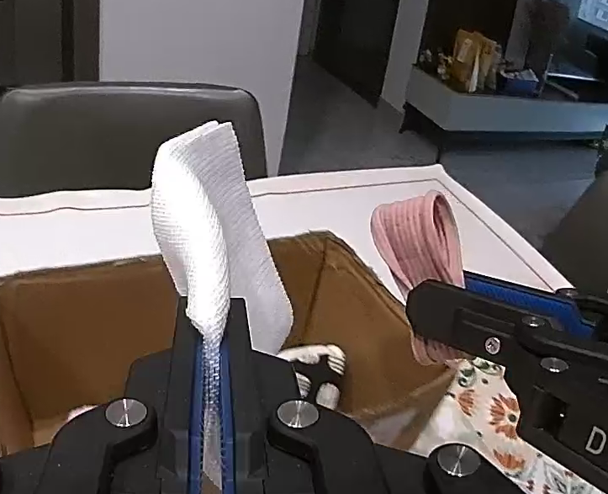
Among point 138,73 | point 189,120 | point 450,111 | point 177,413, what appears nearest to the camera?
point 177,413

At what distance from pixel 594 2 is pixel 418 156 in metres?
1.751

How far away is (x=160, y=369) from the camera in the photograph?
0.098 metres

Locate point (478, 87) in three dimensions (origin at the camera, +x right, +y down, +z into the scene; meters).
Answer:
(0.883, -0.752, 2.373)

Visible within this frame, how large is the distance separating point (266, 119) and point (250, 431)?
154.8cm

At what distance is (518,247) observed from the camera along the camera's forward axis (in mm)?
660

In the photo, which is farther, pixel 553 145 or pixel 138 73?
pixel 553 145

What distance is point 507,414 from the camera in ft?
1.436

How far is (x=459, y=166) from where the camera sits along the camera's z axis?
249.5 cm

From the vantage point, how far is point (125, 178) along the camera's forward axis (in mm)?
626

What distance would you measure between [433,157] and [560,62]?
125.5 cm

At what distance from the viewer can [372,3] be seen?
9.439 feet

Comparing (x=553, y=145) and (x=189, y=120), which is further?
(x=553, y=145)

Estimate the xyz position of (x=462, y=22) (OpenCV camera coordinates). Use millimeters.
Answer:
(897, -1160, 2507)

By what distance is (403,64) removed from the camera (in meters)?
2.684

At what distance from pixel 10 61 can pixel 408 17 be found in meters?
2.037

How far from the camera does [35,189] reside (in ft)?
1.909
